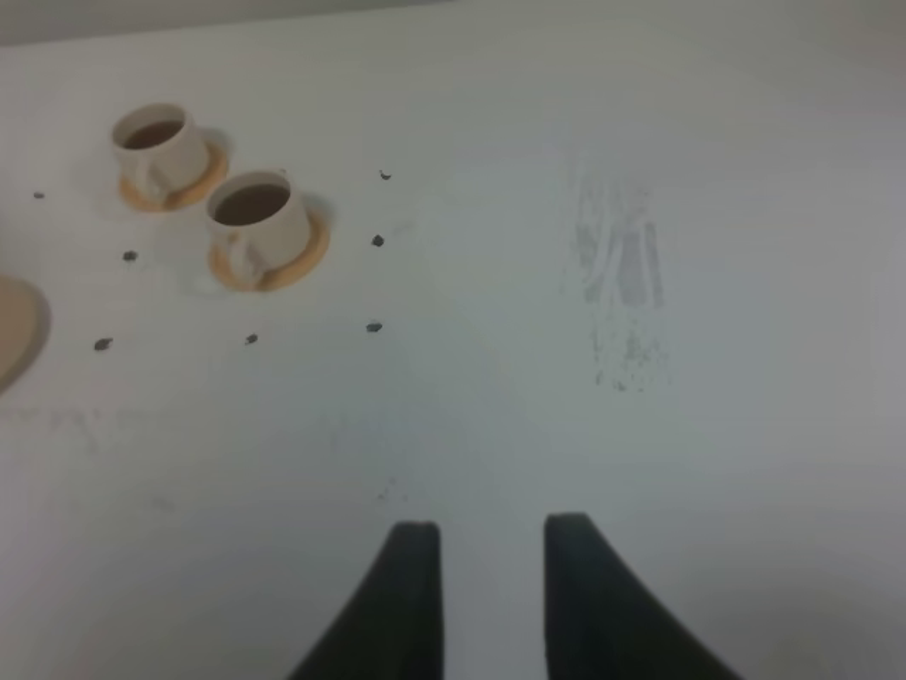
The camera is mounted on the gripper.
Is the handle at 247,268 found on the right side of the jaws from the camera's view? No.
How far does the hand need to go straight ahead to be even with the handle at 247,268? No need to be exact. 38 centimetres.
